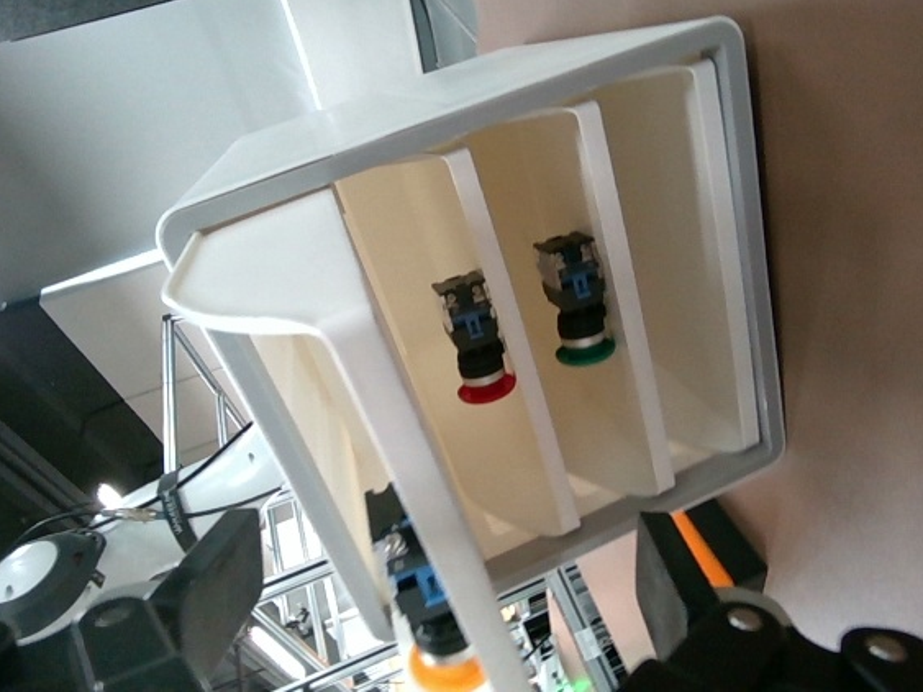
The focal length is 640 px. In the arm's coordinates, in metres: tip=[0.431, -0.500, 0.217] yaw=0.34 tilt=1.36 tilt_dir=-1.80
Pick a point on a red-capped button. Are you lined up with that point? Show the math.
Red-capped button: at (479, 348)
Going straight down, the gripper lands at: (448, 545)
Offset right in the picture ≈ -0.132 m (measured parallel to the ground, though from here the point appears right of the landing spot)
Offset up in the picture ≈ -0.181 m (measured parallel to the ground, though from here the point appears above the landing spot)
Picture right, in the arm's axes = (cos(yaw), sin(yaw)) = (cos(0.34), sin(0.34)) = (0.943, 0.333)
Picture up, in the arm's axes = (-sin(yaw), cos(yaw)) = (-0.333, 0.943)
Move = offset right × picture right + offset up × picture up = -0.132 × (0.943, 0.333) + (-0.181) × (-0.333, 0.943) = (-0.064, -0.215) m
New position = tip + move = (0.431, -0.500) + (-0.064, -0.215) = (0.367, -0.715) m
Distance to move = √((-0.064)² + (-0.215)²) = 0.224 m
Lined up (within 0.02 m)? 0.224 ≥ 0.02, so no
